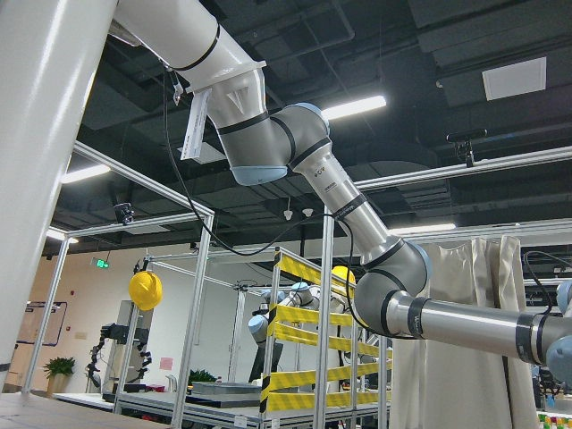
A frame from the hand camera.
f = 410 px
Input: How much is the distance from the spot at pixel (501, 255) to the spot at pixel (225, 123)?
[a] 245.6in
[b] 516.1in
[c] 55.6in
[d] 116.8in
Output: c
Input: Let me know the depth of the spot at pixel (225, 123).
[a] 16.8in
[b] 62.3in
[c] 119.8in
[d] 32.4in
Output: d
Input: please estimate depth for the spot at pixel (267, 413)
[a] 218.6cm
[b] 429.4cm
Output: a
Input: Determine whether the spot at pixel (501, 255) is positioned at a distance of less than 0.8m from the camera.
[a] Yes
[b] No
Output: b
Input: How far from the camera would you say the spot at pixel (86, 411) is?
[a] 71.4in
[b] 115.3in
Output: a
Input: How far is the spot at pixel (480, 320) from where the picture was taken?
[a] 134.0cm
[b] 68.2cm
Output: b
